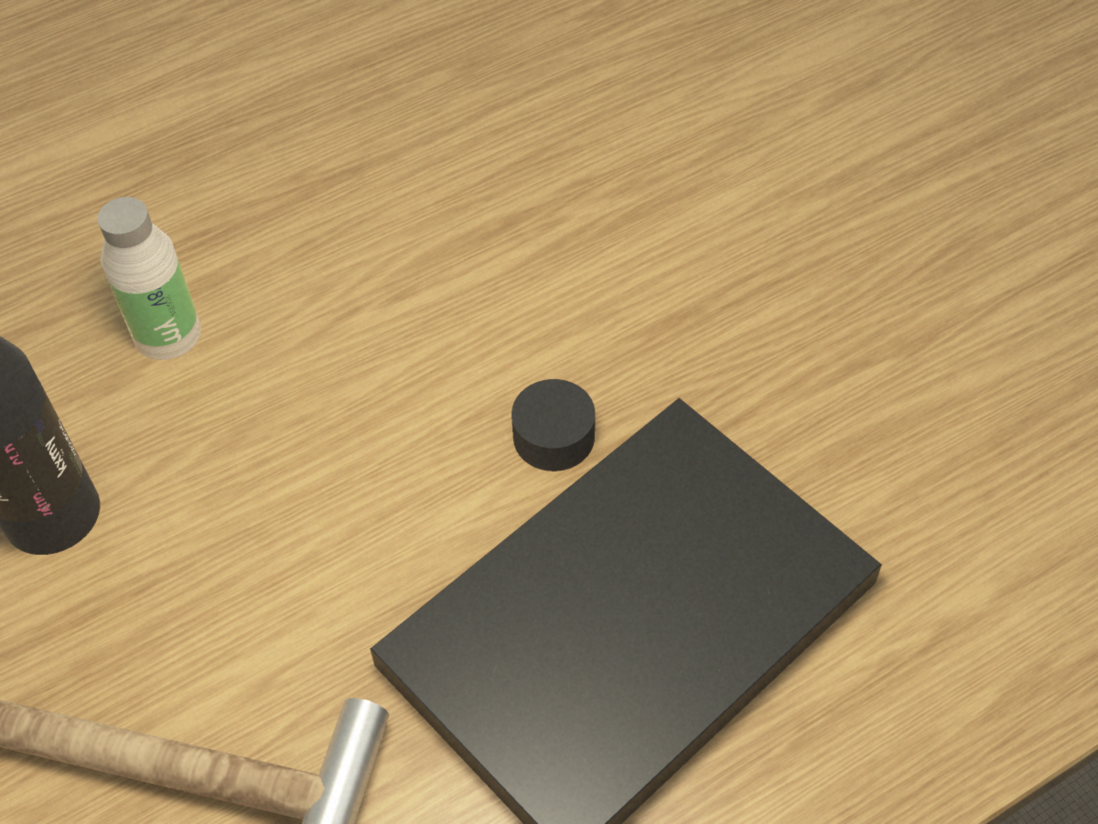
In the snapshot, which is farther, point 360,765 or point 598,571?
point 598,571

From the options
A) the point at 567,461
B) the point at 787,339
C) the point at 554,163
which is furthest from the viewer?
the point at 554,163

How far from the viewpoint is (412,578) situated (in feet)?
2.884

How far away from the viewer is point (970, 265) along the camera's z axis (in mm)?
1007

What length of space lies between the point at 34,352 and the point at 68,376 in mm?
34

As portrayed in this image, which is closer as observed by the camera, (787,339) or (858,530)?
(858,530)

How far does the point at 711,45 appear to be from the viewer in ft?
3.729

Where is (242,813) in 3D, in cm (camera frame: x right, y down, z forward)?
(-16.7, 21.8, 79.9)

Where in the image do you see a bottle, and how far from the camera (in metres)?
(147, 281), 0.911 metres

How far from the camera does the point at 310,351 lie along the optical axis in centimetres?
97.7

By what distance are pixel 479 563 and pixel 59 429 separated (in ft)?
0.827

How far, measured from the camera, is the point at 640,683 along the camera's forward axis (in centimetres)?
81.1

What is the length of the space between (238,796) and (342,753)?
0.195 feet

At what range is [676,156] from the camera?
1.071 metres

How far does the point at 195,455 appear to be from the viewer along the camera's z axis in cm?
93.2

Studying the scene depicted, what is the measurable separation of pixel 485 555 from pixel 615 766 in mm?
148

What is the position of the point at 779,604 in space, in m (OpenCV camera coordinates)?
(0.131, 0.110, 0.837)

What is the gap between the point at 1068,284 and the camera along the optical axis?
39.24 inches
